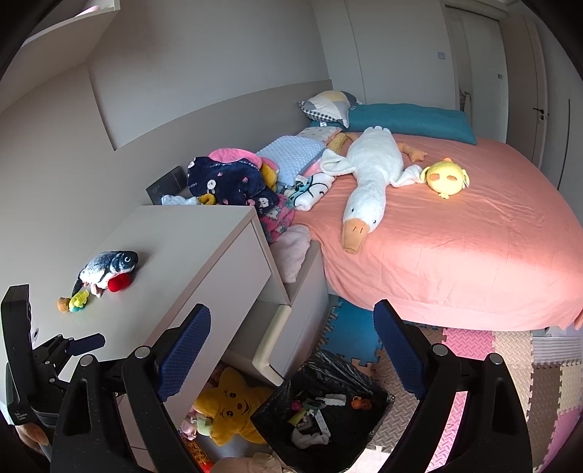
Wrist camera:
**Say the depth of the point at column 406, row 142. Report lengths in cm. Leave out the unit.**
127.9

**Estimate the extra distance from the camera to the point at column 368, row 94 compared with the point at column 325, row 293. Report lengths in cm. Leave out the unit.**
117.4

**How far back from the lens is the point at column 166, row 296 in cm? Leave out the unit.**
28.6

